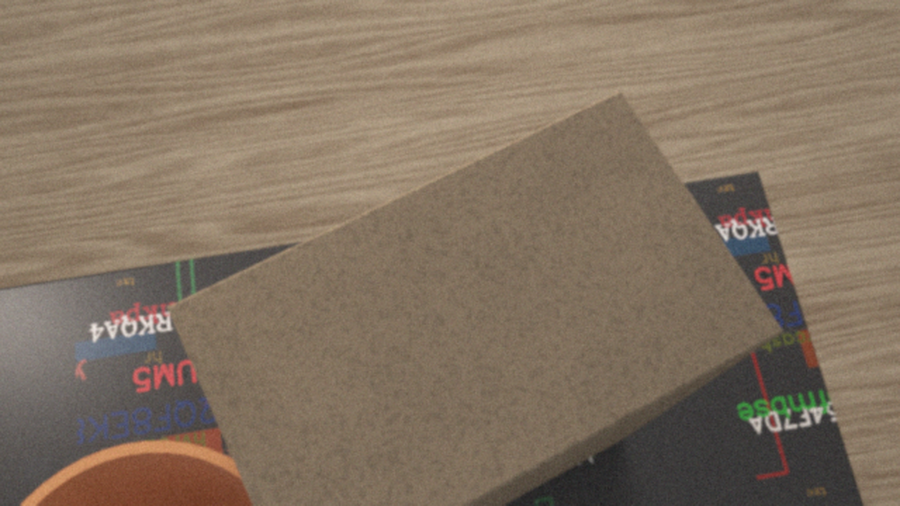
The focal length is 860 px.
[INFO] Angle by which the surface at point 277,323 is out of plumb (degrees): 90
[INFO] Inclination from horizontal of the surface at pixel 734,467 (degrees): 0
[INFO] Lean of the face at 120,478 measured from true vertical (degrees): 6
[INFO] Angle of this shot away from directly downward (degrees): 19
